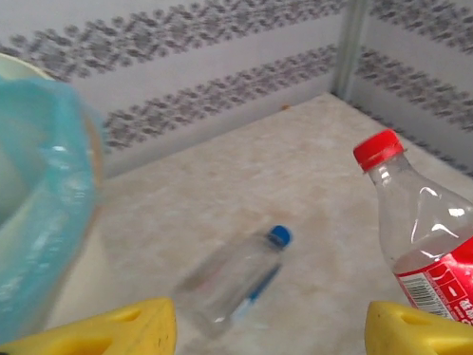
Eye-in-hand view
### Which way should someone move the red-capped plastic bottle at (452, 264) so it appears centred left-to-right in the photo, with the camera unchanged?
left

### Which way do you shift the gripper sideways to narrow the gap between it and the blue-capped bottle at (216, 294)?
left

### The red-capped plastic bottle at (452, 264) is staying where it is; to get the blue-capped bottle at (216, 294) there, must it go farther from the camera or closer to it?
closer

